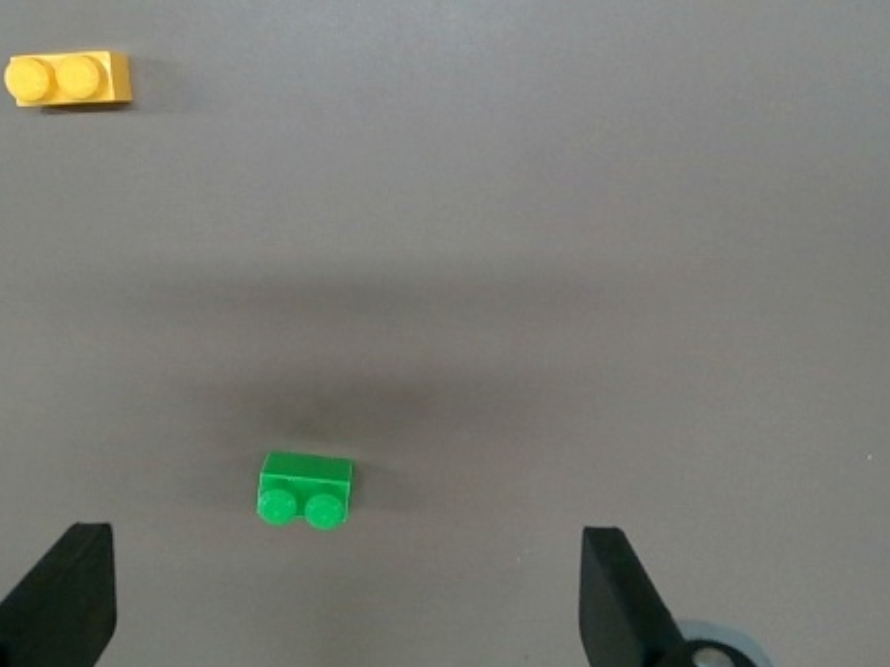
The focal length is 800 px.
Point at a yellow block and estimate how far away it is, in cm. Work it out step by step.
Location: (37, 78)
Edge pixels: (5, 81), (127, 76)
Span in pixels = √((127 - 5)² + (81 - 76)²) = 122 px
True span ≈ 7.2 cm
Depth = focal length × true span / span in pixels = 800 × 7.2 / 122 = 47.2 cm
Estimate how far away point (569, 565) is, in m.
0.605
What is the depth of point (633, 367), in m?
0.577
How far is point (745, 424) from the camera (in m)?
0.588
